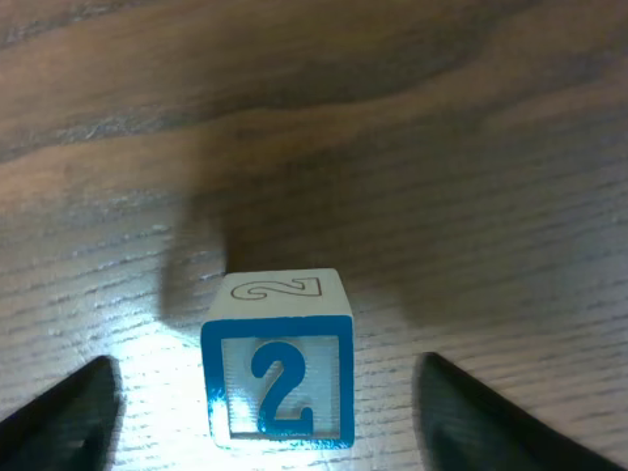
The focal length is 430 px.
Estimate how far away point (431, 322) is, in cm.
10.9
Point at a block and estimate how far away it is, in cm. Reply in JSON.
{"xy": [279, 325], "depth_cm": 8.0}
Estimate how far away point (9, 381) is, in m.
0.122
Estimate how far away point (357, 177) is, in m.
0.103
